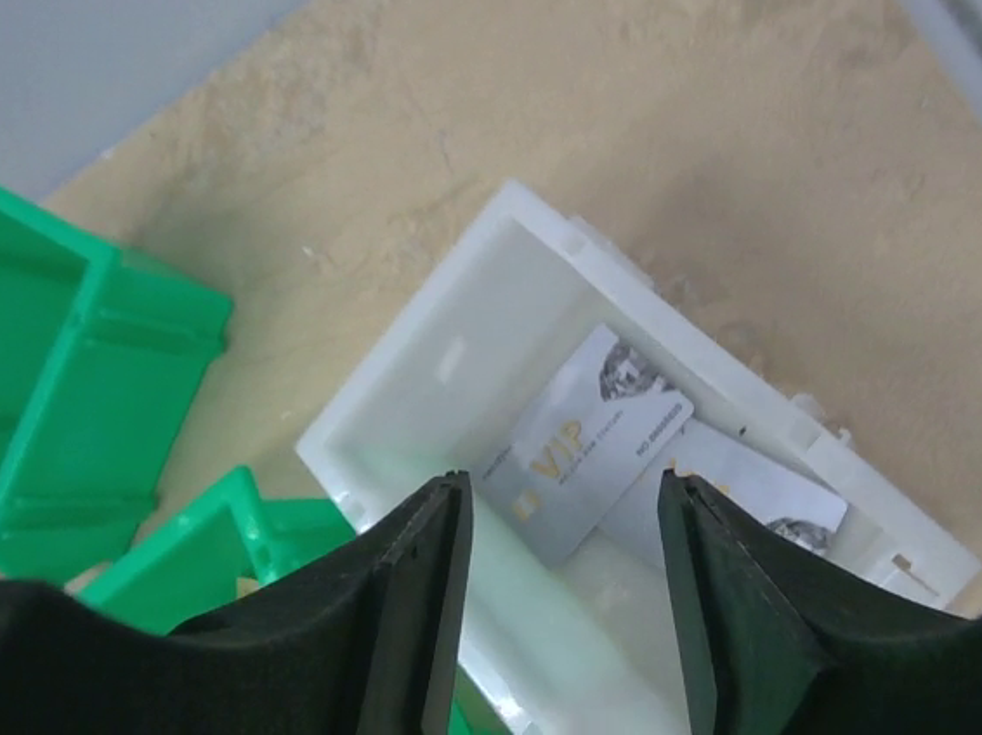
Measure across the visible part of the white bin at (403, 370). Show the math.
Real span ≈ 11.9 cm
Edges: (474, 682), (748, 371)
Span in pixels = √((748 − 474)² + (682 − 371)²) = 414 px
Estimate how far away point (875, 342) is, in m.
0.269
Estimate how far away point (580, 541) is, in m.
0.289
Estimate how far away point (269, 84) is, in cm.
41.7
